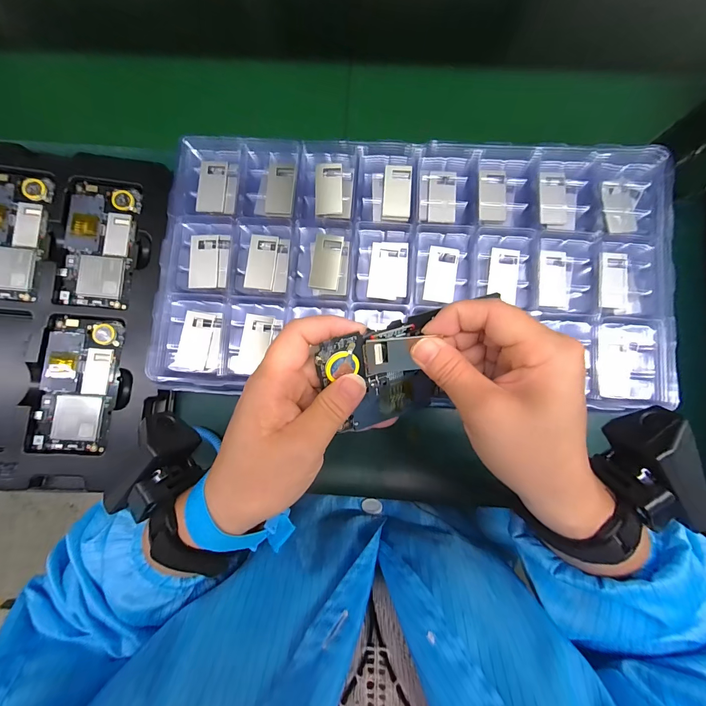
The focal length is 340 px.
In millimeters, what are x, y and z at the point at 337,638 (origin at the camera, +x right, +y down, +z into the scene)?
(-8, 154, 184)

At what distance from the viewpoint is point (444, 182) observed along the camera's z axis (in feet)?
0.91

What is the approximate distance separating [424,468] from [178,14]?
2.875ft

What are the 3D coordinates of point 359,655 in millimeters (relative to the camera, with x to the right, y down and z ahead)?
(4, 169, 191)

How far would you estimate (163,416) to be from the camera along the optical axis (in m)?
0.21

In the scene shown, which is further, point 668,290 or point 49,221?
point 49,221

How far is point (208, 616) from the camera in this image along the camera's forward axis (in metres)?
0.20

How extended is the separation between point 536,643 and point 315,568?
0.439 feet

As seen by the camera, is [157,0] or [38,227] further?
[157,0]

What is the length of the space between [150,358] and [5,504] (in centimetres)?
132.2

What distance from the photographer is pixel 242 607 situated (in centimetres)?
20.3

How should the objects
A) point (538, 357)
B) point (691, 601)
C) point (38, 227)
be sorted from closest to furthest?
point (538, 357) < point (691, 601) < point (38, 227)

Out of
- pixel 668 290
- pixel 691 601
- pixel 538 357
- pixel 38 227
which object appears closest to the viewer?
pixel 538 357

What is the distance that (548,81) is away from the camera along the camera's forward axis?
50.1 centimetres

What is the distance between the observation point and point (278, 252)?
274 mm

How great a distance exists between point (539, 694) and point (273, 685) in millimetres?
131

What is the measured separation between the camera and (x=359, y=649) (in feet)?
0.63

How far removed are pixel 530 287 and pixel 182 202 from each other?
28.2 cm

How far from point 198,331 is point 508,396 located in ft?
0.73

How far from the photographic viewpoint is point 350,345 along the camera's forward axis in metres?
0.19

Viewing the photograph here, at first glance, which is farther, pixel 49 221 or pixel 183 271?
pixel 49 221

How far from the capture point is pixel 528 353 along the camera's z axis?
16.2cm

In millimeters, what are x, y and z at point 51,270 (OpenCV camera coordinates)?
(-299, -82, 338)
